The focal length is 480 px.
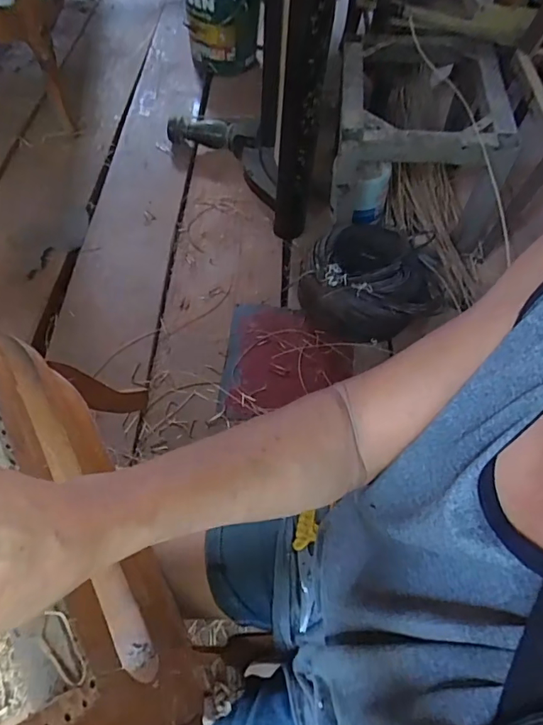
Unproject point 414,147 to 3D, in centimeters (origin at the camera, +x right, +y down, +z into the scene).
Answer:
(31.6, -47.6, 106.2)

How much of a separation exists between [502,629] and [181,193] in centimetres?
141.5

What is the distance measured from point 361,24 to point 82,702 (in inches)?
96.75

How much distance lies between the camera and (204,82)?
168.8cm

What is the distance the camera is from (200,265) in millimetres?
1273

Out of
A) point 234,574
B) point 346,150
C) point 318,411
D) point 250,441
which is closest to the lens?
point 250,441

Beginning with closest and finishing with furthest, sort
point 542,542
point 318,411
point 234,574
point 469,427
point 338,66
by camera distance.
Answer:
point 542,542 → point 469,427 → point 318,411 → point 234,574 → point 338,66

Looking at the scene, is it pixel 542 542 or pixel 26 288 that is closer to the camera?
pixel 542 542

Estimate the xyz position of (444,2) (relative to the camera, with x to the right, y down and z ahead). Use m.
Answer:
(0.465, -0.971, 1.292)

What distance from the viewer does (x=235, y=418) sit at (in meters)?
1.079

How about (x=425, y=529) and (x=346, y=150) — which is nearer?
(x=425, y=529)

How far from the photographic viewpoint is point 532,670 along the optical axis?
0.235 metres

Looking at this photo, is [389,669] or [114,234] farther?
[114,234]

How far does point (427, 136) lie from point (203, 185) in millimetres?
674

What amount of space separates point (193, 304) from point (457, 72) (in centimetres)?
104.4

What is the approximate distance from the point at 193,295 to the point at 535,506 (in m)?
1.072

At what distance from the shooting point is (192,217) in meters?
1.361

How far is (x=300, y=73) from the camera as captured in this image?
96.7 cm

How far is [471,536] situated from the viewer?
10.49 inches

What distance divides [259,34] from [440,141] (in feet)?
3.546

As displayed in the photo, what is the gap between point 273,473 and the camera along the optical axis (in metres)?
0.326

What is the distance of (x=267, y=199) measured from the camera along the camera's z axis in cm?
135.2

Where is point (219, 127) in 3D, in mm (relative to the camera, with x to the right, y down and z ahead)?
(-161, -717, 1462)
